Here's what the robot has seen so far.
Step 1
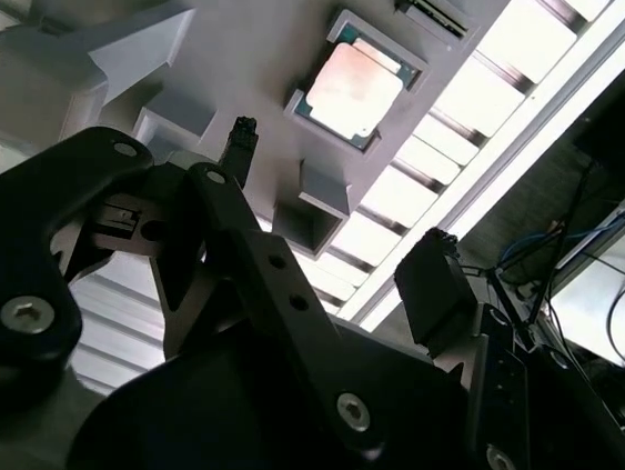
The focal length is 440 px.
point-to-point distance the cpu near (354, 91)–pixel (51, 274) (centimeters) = 20.3
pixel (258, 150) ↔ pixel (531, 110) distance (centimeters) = 16.9
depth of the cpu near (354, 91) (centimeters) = 23.9
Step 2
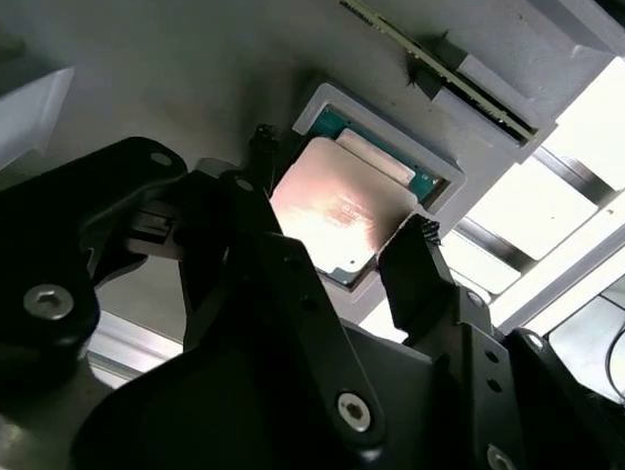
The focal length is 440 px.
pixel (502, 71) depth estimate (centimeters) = 13.7
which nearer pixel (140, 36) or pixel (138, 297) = pixel (140, 36)
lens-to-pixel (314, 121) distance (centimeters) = 13.5
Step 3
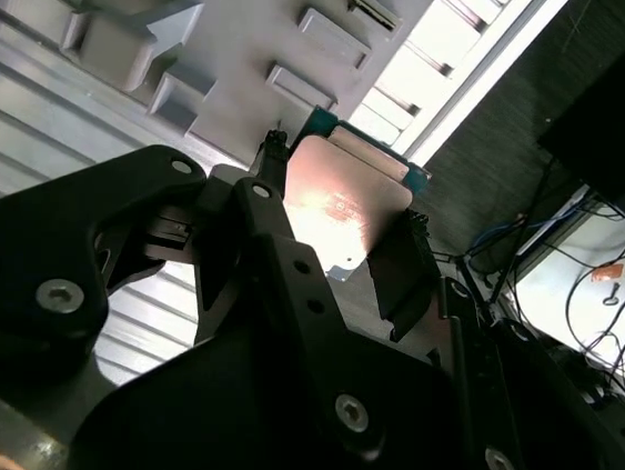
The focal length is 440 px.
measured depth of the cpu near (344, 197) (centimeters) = 14.4
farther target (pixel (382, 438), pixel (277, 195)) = pixel (277, 195)
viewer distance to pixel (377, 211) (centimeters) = 14.7
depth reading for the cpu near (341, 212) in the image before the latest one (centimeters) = 14.8
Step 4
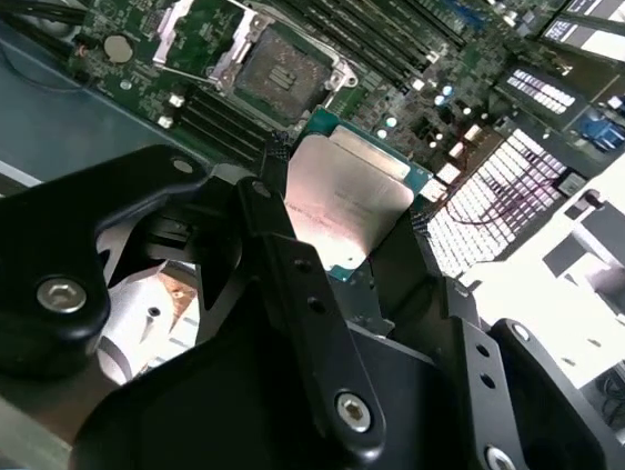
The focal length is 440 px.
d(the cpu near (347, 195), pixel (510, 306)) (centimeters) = 43.0
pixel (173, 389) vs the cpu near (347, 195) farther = cpu near (347, 195)
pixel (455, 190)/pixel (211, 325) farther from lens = pixel (455, 190)
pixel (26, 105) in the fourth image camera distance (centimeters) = 28.3
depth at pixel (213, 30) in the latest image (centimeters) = 32.2
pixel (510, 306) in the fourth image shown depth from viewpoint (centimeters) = 50.5
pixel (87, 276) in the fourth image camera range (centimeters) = 6.7
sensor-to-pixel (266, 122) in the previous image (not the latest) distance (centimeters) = 36.8
